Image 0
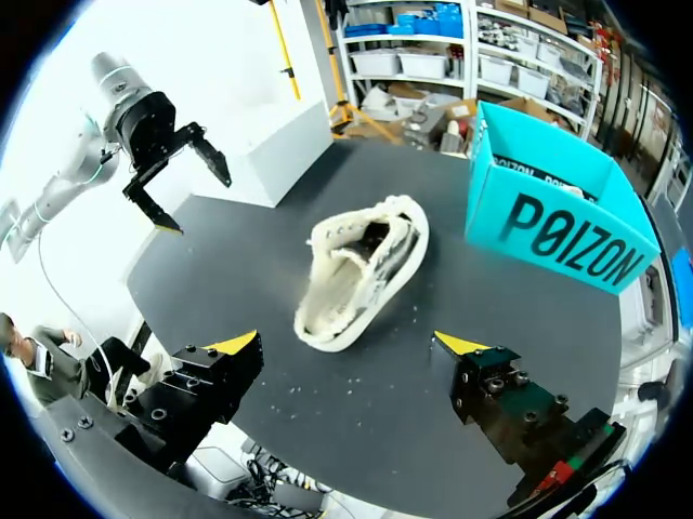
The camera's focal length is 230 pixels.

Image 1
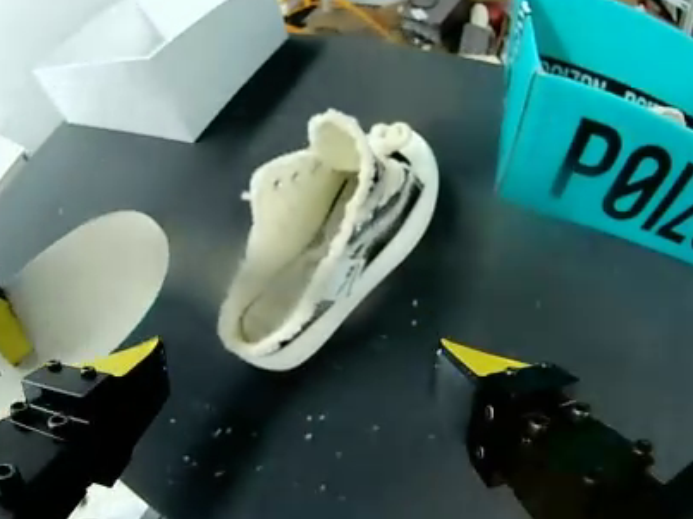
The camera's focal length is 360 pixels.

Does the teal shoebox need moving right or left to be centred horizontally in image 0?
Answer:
Left
